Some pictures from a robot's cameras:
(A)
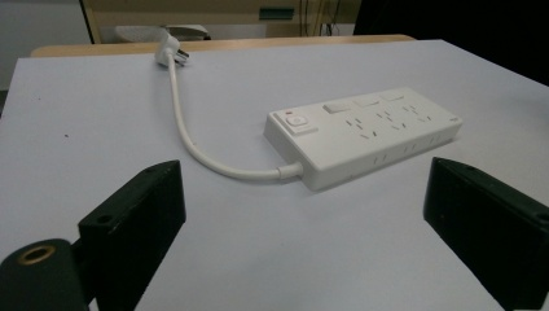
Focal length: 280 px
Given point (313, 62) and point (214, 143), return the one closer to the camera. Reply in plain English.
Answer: Looking at point (313, 62) and point (214, 143), what sits nearer the lens is point (214, 143).
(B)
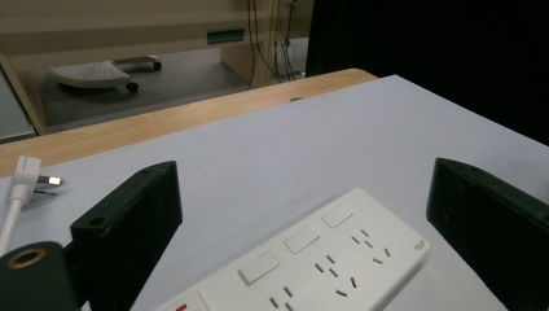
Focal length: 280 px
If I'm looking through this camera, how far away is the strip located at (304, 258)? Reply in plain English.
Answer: The distance from the camera to the strip located at (304, 258) is 9 inches.
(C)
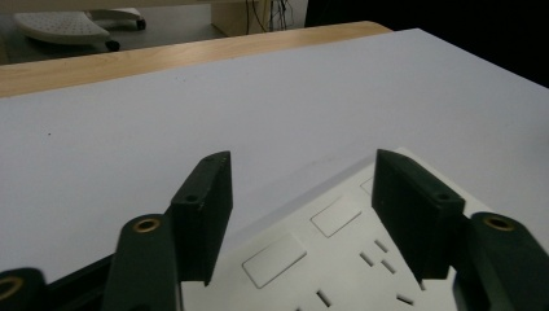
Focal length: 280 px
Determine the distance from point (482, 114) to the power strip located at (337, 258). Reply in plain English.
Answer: Taking depth into account, point (482, 114) and the power strip located at (337, 258) are 12 inches apart.
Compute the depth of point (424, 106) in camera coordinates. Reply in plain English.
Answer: Point (424, 106) appears at a camera distance of 12 inches.
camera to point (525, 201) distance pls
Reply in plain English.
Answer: The camera sees point (525, 201) at a depth of 9 inches.
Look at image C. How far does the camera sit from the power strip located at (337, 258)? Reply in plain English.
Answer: The power strip located at (337, 258) appears at a camera distance of 5 inches.
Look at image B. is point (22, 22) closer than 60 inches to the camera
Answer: yes
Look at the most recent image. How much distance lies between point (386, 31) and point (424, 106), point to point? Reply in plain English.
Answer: Taking depth into account, point (386, 31) and point (424, 106) are 11 inches apart.
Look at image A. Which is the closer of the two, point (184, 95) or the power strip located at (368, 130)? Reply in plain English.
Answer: Point (184, 95) and the power strip located at (368, 130) differ in depth, and the closer of them is the power strip located at (368, 130).
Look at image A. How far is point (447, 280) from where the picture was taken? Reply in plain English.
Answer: From where the picture was taken, point (447, 280) is about 7 inches away.
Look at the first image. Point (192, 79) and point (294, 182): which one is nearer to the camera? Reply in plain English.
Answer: Between point (192, 79) and point (294, 182), the one that comes first in depth is point (294, 182).
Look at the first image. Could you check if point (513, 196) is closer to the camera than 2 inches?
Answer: no
